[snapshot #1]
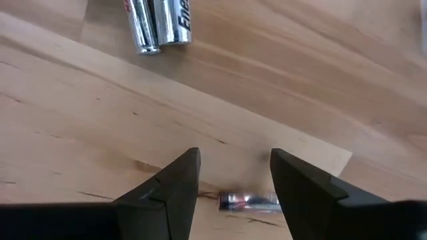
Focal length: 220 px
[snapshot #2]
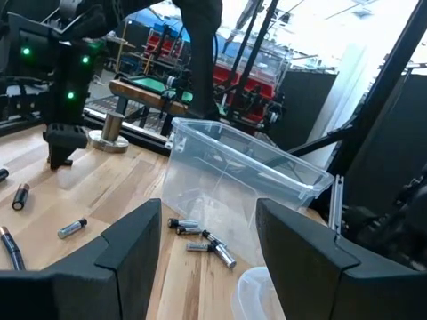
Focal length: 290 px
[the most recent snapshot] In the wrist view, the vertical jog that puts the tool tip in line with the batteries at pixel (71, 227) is 14.8 centimetres down.
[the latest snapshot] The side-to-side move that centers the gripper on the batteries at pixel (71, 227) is 15.8 centimetres to the left.
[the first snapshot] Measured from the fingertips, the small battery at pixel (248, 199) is 3.1 centimetres away.
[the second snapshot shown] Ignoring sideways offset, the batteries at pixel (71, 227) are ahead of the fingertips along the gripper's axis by 21.8 centimetres.
